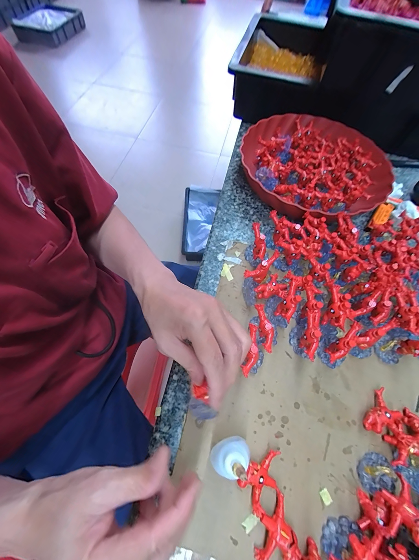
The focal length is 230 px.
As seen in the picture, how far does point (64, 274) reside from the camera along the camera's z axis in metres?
0.238

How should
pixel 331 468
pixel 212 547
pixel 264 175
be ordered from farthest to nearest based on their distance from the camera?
1. pixel 264 175
2. pixel 331 468
3. pixel 212 547

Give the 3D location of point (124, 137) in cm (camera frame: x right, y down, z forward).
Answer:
(-59.5, -99.8, 159.6)

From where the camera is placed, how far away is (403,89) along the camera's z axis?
1.162ft

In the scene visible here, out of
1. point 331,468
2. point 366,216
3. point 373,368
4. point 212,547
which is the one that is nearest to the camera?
point 212,547

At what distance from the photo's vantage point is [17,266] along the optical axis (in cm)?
18.8

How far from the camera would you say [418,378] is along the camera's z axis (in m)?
0.266

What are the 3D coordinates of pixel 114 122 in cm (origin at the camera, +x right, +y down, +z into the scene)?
(-71.2, -118.0, 170.5)

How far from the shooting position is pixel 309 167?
14.40 inches

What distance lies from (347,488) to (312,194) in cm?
34.3

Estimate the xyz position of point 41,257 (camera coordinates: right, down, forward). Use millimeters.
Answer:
(-152, -21, 207)

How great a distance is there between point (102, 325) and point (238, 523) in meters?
0.287

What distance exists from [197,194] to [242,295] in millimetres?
1088

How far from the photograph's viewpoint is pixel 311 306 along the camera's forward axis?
25.6cm

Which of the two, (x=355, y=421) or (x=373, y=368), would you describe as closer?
(x=355, y=421)

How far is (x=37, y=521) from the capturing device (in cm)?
15.5

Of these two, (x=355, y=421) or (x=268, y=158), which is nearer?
(x=355, y=421)

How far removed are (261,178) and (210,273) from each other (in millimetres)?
170

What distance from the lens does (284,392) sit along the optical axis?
9.88 inches

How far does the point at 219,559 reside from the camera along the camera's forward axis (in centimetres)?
19.0

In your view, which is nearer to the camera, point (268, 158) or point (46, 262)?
point (46, 262)

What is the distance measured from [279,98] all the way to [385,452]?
547mm
